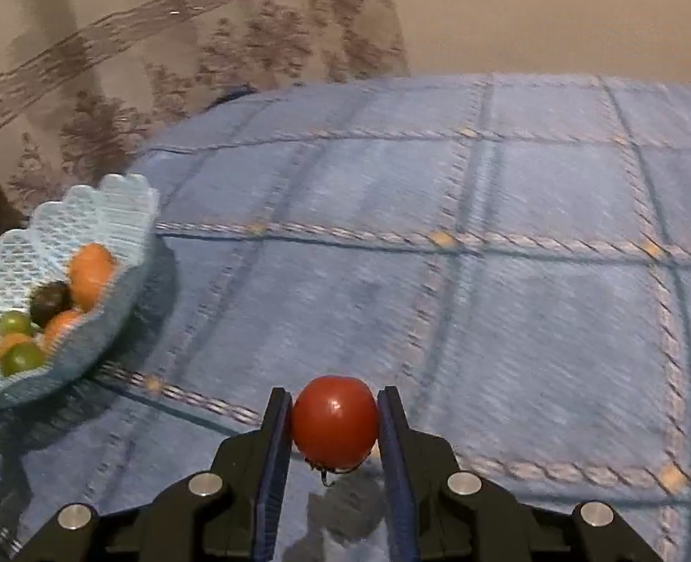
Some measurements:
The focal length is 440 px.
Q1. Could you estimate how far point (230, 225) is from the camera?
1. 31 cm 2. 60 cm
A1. 1

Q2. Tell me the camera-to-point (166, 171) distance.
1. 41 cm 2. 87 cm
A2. 1

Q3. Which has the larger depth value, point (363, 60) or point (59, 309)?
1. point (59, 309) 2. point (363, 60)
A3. 2

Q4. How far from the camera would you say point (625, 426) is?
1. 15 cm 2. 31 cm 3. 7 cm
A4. 1

